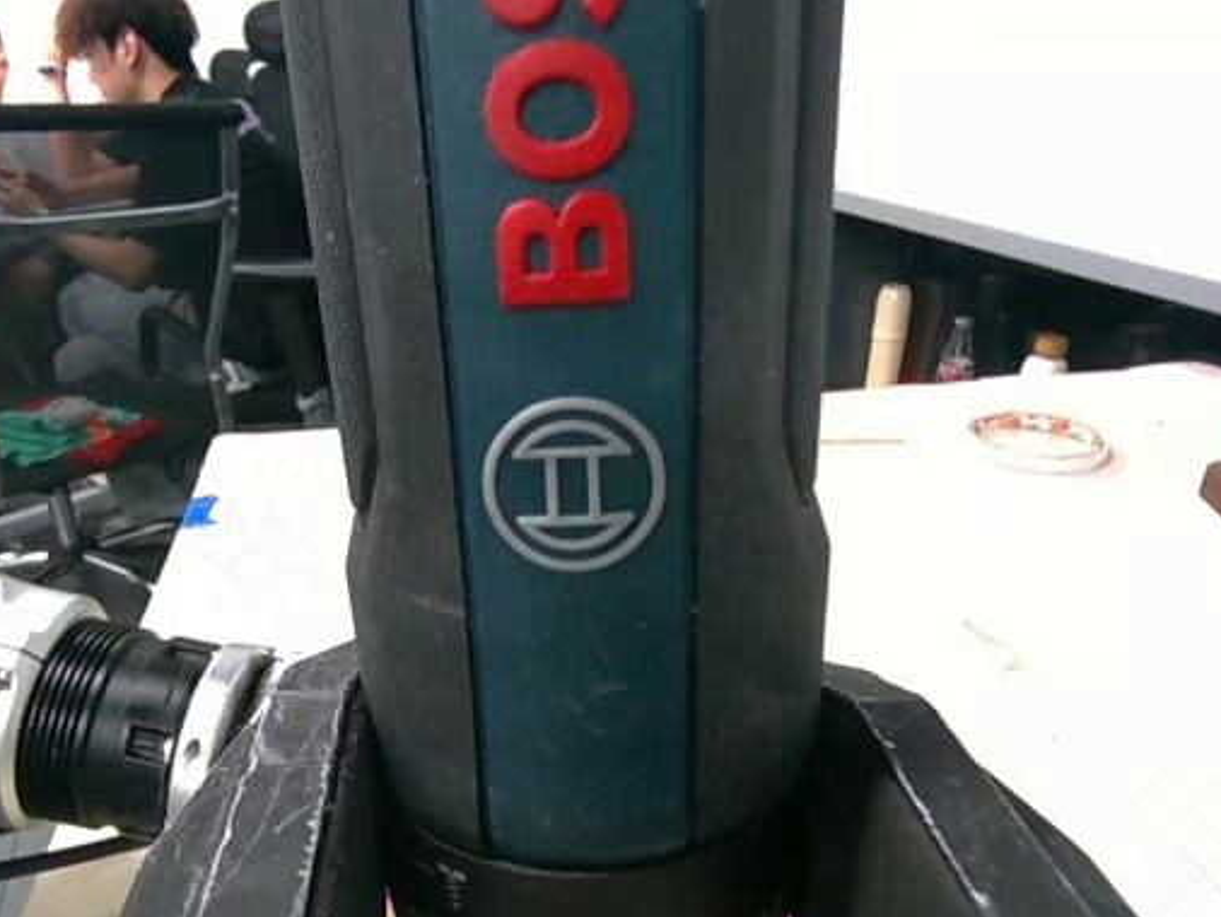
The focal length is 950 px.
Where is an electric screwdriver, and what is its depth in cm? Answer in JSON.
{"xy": [573, 189], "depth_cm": 5.8}
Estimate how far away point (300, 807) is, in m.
0.06
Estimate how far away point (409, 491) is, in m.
0.06
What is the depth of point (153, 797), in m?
0.25
